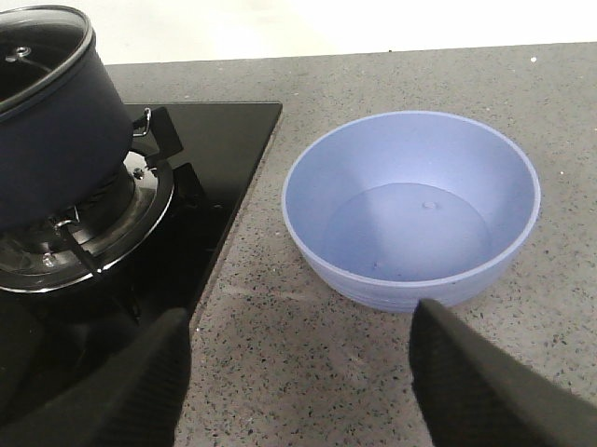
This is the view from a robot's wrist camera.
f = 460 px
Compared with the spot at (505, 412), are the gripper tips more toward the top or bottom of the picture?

top

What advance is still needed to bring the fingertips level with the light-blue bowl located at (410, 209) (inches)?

8.6

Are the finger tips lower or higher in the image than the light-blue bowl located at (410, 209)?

lower

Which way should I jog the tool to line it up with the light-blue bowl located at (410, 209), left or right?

right

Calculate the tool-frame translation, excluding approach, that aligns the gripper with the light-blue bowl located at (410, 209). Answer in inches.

right by 3.3 / down by 1.8

